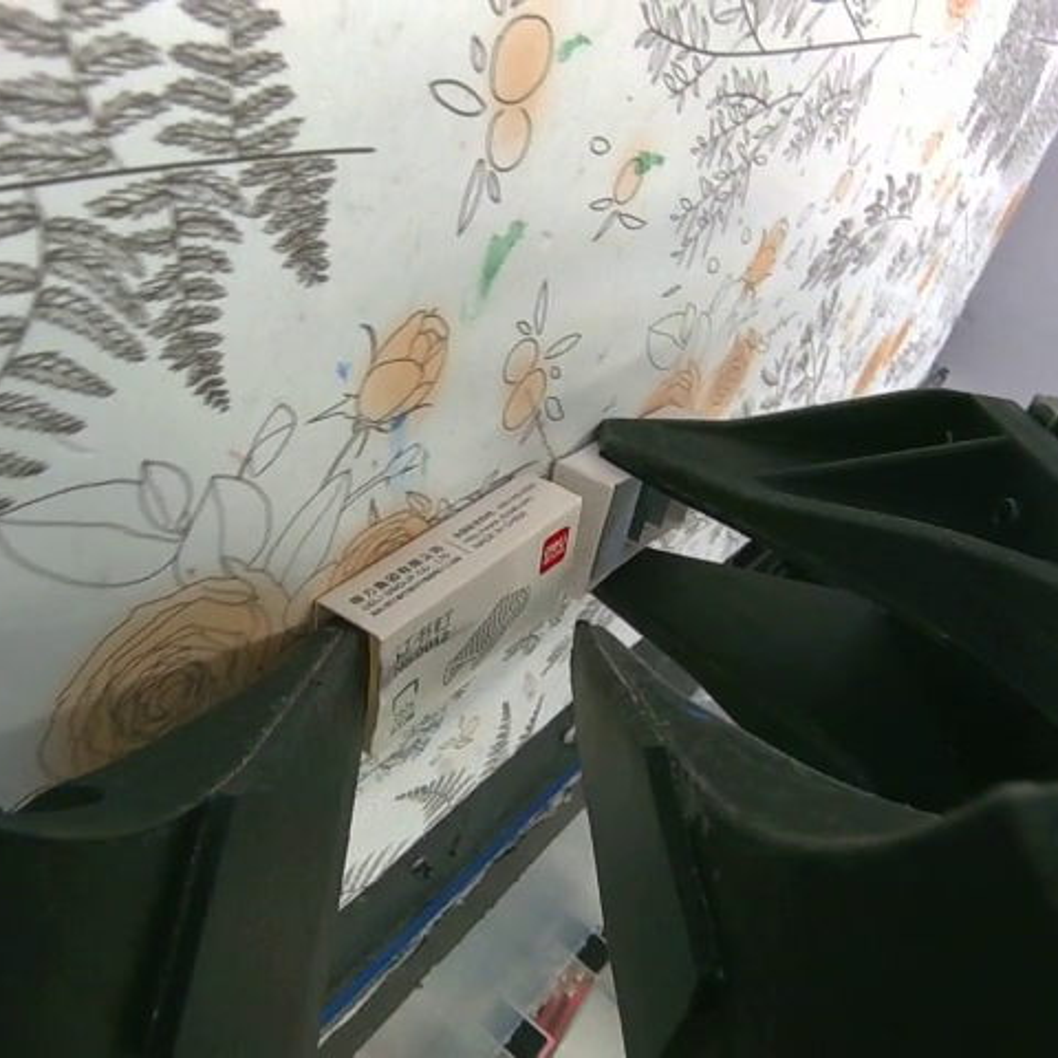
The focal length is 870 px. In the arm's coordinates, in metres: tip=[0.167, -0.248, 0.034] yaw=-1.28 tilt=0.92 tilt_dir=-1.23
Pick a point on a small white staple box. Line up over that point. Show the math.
Small white staple box: pixel (441, 605)
Going straight down, the gripper lands at: (437, 621)
Gap right in the picture ≈ 0.001 m
Gap up in the picture ≈ 0.004 m
Picture right, in the arm's axes = (cos(yaw), sin(yaw)) = (cos(-1.28), sin(-1.28)) = (0.287, -0.958)
Picture up, in the arm's axes = (-sin(yaw), cos(yaw)) = (0.958, 0.287)
Move = gap right · picture right + gap up · picture up = 0.001 · (0.287, -0.958) + 0.004 · (0.958, 0.287) = (0.004, 0.000) m
Target = tip + move = (0.167, -0.248) + (0.004, 0.000) = (0.171, -0.248) m
Length of the move = √(0.004² + 0.000²) = 0.004 m
Already lined up (within 0.02 m)? 0.004 < 0.02, so yes
